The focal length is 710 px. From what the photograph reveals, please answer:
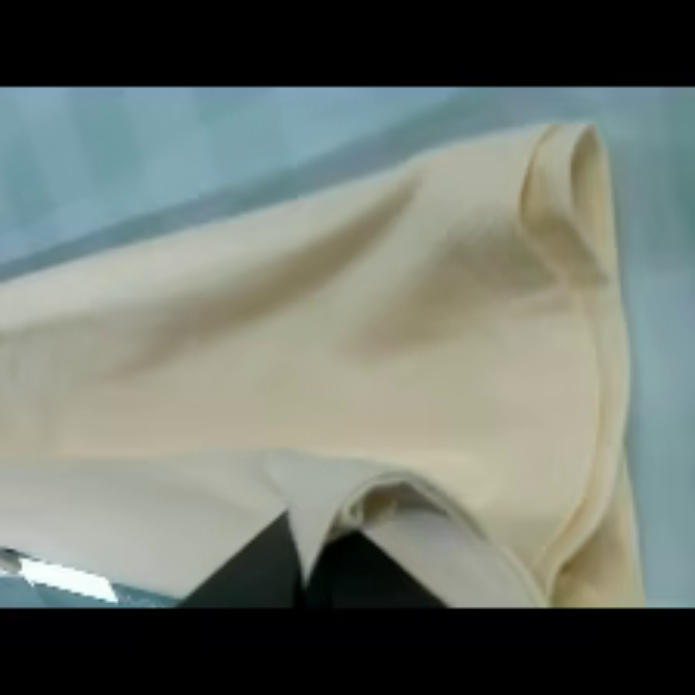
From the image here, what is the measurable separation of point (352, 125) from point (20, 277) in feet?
0.803

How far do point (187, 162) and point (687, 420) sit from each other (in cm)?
20.6

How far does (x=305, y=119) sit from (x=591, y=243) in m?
0.106

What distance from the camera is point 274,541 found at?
165 millimetres

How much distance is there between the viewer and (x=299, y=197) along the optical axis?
10.21 inches

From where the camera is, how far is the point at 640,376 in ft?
0.667

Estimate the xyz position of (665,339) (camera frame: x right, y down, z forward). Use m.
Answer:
(0.099, -0.013, 0.195)

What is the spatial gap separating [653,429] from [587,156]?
7.9 centimetres

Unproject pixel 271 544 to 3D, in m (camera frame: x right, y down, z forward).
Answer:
(-0.007, 0.036, 0.163)

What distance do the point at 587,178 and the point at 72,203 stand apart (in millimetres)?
251

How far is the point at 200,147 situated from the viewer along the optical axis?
0.932 ft

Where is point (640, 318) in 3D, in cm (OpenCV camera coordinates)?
(9.4, -1.9, 19.7)

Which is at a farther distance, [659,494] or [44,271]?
[44,271]

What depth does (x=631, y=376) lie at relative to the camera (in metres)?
0.206

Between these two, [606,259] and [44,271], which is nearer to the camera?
[606,259]

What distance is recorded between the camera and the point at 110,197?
332mm

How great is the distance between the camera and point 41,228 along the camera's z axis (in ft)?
1.243

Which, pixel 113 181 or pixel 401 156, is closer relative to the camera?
pixel 401 156

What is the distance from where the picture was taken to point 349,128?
237 mm

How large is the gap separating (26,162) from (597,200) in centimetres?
28.9

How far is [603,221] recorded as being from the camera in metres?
0.197
